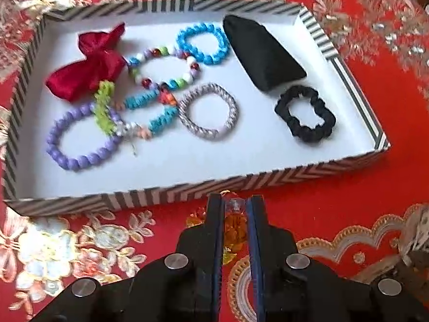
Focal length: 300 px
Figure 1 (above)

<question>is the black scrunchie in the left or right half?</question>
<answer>right</answer>
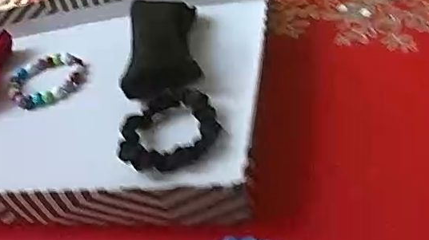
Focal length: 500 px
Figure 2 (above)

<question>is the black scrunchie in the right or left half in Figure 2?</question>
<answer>left</answer>
